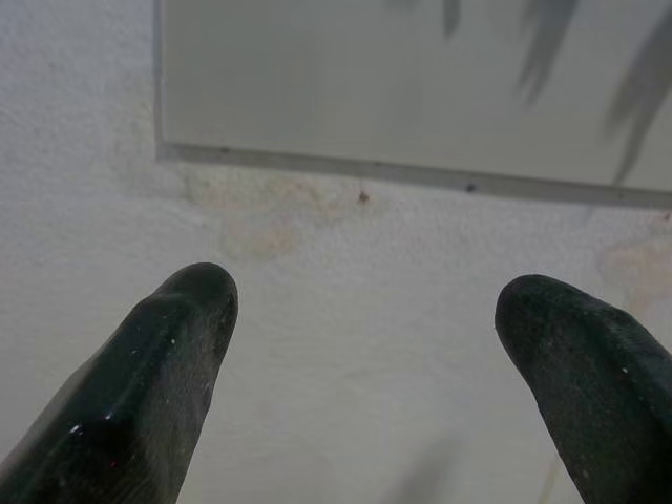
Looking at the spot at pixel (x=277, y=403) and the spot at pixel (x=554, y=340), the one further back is the spot at pixel (x=277, y=403).
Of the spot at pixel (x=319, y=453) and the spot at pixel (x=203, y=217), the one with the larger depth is the spot at pixel (x=319, y=453).
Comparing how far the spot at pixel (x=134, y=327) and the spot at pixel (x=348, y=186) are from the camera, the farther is the spot at pixel (x=348, y=186).
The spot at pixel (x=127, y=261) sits 8.7 inches from the camera.
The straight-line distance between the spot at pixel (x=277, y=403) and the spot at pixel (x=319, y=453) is 2.2 inches.
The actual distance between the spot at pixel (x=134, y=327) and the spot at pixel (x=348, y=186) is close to 6.2 inches.
